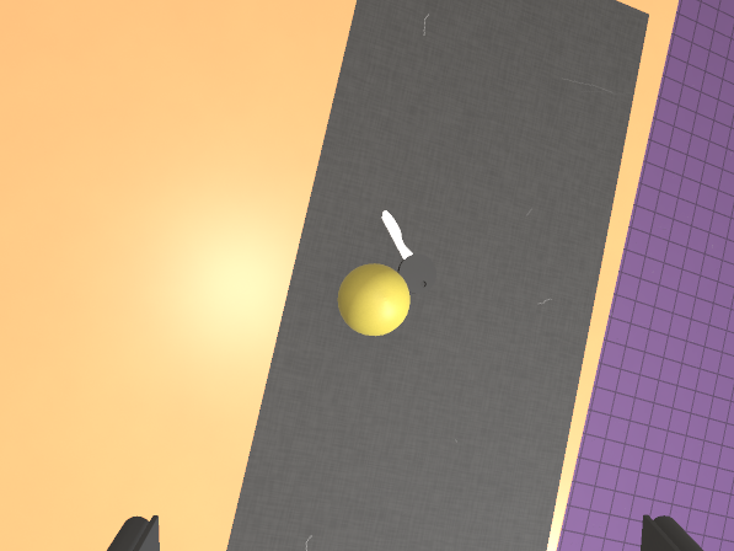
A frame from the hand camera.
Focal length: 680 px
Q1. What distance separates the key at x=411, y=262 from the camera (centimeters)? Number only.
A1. 43.2

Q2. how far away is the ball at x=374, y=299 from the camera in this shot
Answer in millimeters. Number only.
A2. 383

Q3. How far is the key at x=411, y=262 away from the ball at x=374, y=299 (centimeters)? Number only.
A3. 5.9

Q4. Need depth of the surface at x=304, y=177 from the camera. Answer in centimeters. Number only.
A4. 41.8

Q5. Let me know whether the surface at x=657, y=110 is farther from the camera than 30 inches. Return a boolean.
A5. True

